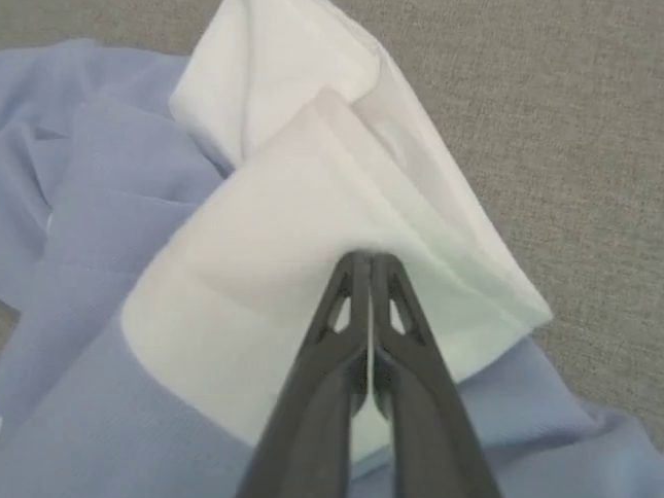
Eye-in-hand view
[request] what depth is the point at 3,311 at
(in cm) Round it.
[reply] The camera is 22 cm from the point at 3,311.
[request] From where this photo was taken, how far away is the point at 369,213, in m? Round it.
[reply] Roughly 0.11 m from the viewpoint.
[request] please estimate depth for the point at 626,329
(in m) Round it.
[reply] Roughly 0.15 m from the viewpoint.
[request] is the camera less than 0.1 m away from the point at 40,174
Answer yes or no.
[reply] no
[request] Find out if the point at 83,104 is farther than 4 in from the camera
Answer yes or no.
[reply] yes
